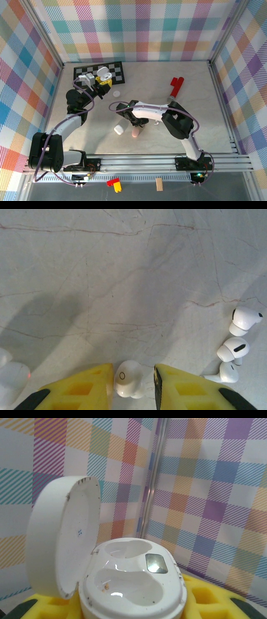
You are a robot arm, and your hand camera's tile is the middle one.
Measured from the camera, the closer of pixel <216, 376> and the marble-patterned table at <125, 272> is the marble-patterned table at <125, 272>.
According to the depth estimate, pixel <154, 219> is 8.9 centimetres from the camera.
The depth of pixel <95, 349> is 9.4 centimetres.
